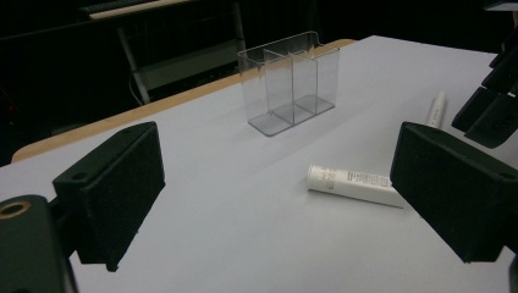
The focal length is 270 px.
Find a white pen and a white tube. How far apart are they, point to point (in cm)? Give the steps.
White pen: pixel (436, 114), depth: about 34.4 cm
White tube: pixel (353, 184), depth: about 24.3 cm
Gap across the image: about 16.5 cm
Depth gap = 34.4 - 24.3 = 10.1 cm
Straight-line distance = sqrt(gap across the image^2 + depth gap^2) = sqrt(16.5^2 + 10.1^2) = 19.3 cm
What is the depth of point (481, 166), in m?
0.063
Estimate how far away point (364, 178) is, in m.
0.244
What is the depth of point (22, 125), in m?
1.534
